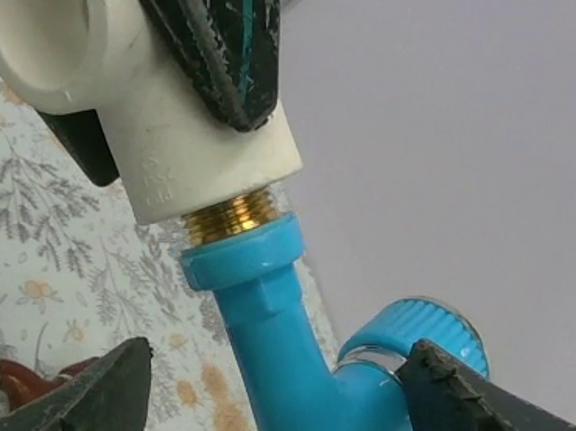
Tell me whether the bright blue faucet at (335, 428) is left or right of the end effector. right
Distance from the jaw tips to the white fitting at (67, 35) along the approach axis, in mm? 20 millimetres
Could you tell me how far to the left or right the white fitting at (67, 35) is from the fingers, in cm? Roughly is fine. left by 4 centimetres
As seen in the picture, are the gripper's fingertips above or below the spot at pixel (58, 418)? above
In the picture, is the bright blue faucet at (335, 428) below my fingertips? yes
